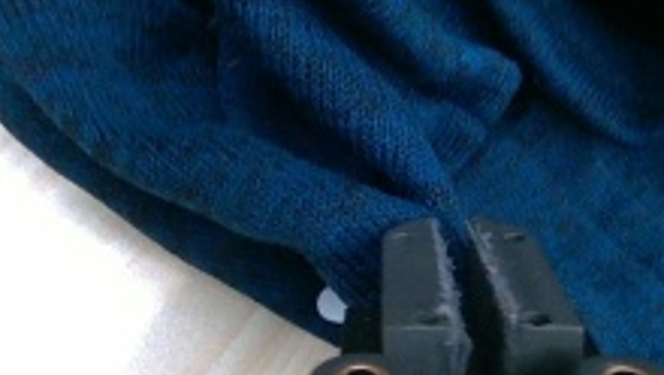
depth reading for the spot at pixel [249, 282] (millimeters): 145
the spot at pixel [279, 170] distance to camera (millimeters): 118
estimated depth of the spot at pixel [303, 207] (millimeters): 110
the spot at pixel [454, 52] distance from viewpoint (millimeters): 152
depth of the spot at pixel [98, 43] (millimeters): 144
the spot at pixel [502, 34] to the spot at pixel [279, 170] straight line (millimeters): 85
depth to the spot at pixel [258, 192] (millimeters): 114
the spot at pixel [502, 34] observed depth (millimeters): 172
